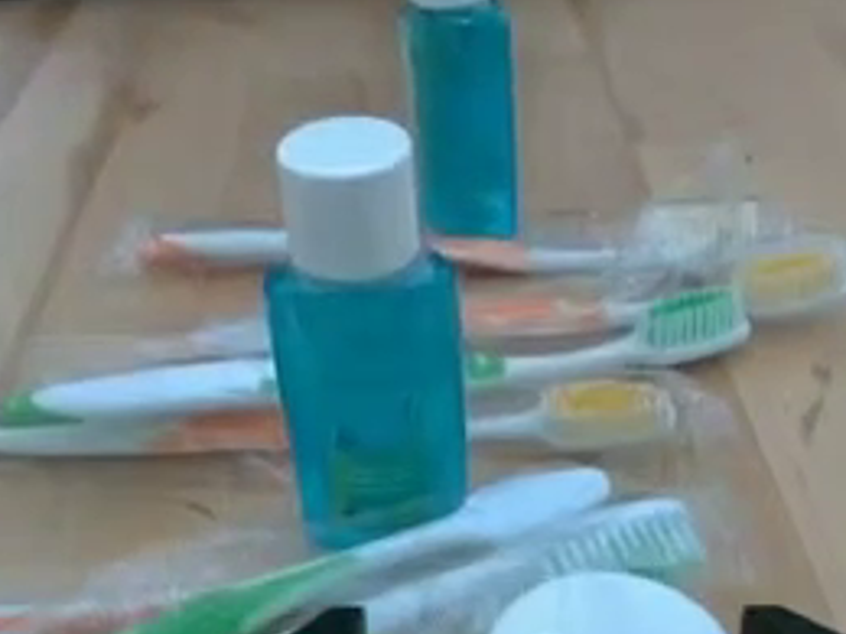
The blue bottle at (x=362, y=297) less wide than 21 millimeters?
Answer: no
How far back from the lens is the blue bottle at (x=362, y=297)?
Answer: approximately 180 millimeters
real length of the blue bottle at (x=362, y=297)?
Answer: approximately 78 millimeters
